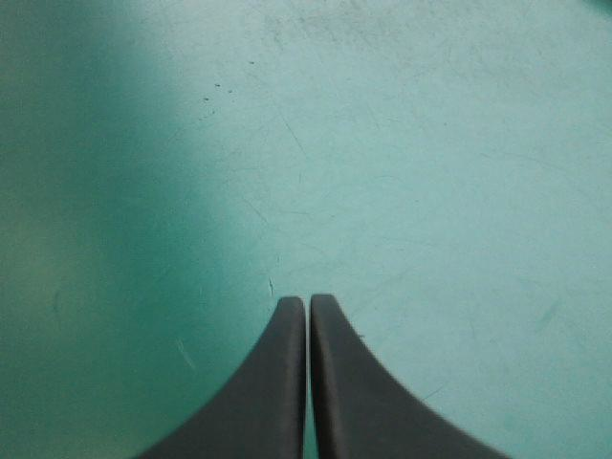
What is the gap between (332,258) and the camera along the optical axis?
0.847 feet

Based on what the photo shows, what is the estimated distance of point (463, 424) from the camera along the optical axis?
0.219 m

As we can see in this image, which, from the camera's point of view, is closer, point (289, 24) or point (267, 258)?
point (267, 258)

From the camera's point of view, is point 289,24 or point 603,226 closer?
point 603,226

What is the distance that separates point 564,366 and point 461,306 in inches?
2.08

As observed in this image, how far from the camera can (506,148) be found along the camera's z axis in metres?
0.286

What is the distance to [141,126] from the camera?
0.306 m

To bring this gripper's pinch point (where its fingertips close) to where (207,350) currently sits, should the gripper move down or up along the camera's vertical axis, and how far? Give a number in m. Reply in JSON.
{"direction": "down", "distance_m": 0.041}

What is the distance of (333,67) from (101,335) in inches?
8.52

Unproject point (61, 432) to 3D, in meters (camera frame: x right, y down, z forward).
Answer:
(-0.113, 0.107, 0.225)

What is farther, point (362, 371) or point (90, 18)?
point (90, 18)

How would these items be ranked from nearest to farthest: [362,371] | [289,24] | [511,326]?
[362,371] → [511,326] → [289,24]

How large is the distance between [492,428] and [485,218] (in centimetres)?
10.7

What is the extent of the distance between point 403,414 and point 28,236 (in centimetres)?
26.8

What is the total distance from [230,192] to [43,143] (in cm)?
12.9

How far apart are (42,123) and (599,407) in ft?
1.156

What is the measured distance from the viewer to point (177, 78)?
32.3cm

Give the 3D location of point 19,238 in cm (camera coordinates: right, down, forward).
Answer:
(-16.1, 1.9, 27.3)

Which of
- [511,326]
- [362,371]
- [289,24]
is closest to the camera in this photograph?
[362,371]

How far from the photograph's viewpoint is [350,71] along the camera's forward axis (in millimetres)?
319

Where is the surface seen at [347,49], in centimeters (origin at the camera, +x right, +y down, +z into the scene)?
(3.1, -10.8, 32.8)

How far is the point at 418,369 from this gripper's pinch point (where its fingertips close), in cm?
13.2

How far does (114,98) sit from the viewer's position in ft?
1.043

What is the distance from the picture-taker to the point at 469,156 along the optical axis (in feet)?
0.933

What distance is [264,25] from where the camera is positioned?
1.124ft

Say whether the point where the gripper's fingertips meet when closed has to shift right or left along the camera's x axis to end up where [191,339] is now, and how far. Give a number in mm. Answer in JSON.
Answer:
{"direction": "left", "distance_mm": 58}

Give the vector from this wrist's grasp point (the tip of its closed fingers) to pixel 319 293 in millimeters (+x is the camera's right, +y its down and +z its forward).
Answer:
(8, 15, 130)
